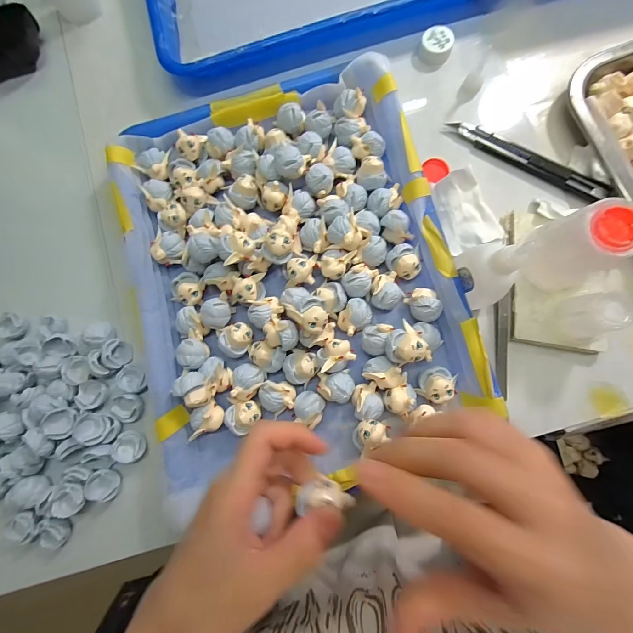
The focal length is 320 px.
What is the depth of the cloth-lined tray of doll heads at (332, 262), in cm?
26.4
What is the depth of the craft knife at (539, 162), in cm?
28.0
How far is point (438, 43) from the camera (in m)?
0.29
